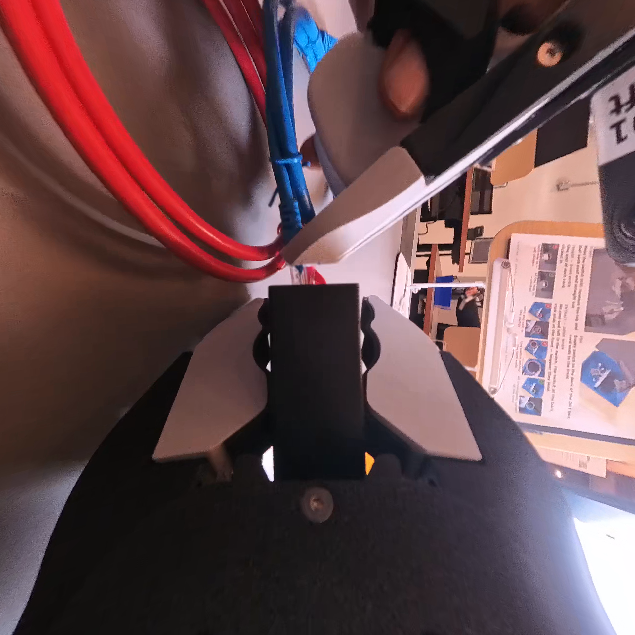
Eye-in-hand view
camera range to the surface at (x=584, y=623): 0.040m
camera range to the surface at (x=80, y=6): 0.073m
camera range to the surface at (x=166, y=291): 0.102m
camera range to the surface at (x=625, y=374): 0.383m
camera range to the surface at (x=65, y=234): 0.075m
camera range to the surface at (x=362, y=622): 0.037m
